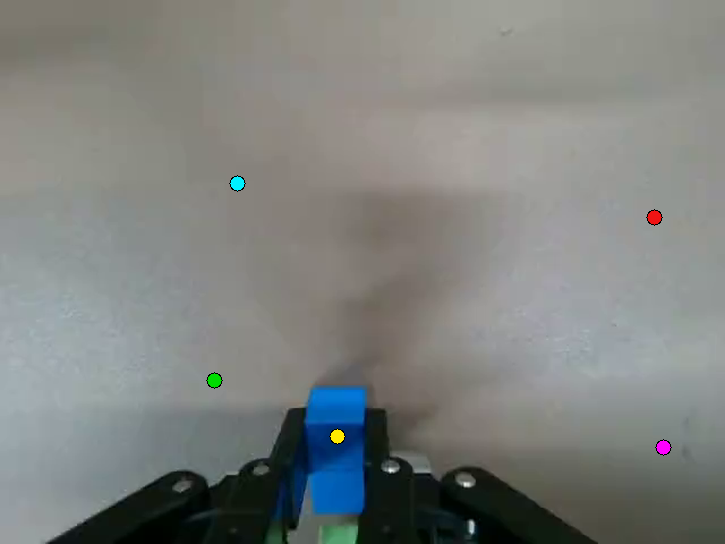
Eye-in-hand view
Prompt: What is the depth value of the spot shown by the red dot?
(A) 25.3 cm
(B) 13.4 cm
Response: (B) 13.4 cm

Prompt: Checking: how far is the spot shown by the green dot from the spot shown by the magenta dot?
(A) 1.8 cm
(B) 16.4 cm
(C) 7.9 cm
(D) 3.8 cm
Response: (B) 16.4 cm

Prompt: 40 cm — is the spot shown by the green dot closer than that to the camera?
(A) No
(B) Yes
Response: (B) Yes

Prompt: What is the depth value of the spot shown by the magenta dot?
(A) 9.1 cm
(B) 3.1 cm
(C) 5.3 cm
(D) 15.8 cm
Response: (D) 15.8 cm

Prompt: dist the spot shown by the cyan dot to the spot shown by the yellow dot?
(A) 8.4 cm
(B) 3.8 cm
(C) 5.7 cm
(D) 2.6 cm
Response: (A) 8.4 cm

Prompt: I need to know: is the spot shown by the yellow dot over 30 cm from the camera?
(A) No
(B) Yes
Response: (A) No

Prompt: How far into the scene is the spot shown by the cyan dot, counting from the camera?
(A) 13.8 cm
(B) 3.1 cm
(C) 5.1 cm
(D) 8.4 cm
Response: (A) 13.8 cm

